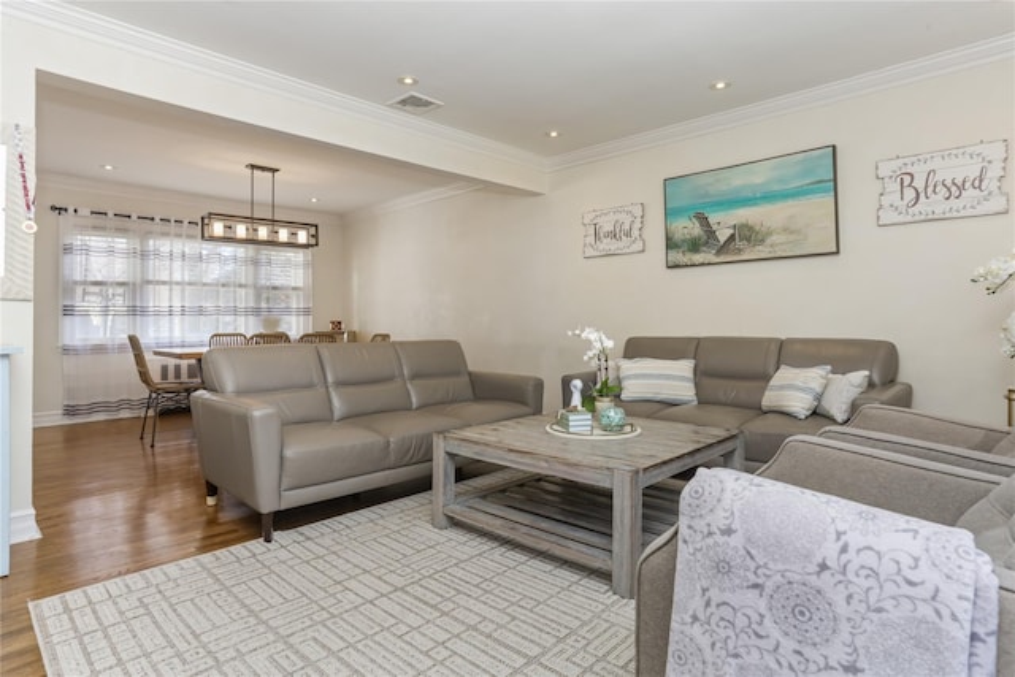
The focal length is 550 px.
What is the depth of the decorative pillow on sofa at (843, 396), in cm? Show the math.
Endpoints: (857, 370), (838, 423)
Real span ≈ 31.3 cm
Span in pixels = sqrt((857 - 838)^2 + (423 - 370)^2) = 56 px
Depth = focal length * real span / span in pixels = 550 * 31.3 / 56 = 307.4 cm
